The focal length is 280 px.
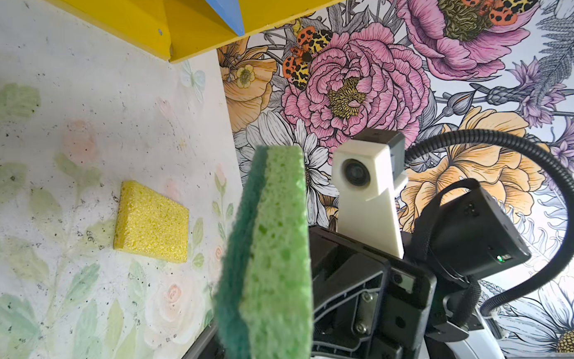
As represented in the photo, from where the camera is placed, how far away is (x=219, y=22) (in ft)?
1.45

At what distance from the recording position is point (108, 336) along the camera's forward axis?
26.8 cm

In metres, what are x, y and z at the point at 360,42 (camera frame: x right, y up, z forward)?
(0.182, 0.326, 0.721)

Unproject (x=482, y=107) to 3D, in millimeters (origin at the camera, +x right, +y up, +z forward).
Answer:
(447, 157, 687)

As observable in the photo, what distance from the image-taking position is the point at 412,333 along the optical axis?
19.3 cm

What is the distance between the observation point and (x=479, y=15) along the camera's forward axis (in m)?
0.67

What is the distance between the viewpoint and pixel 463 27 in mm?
680

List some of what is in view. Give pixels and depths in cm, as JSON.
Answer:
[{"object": "yellow sponge", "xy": [152, 220], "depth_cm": 33.8}]

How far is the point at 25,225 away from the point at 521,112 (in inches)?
34.88

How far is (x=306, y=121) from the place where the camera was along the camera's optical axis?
0.76 meters

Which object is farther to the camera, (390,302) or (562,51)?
(562,51)

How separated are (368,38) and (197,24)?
451 millimetres

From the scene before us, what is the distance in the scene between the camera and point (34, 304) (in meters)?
0.21

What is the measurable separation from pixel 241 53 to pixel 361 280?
0.74 metres

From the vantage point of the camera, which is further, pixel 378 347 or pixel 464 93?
pixel 464 93

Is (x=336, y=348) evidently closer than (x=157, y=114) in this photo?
Yes

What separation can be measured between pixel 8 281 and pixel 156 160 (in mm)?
222

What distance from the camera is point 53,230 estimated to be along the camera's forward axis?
231mm
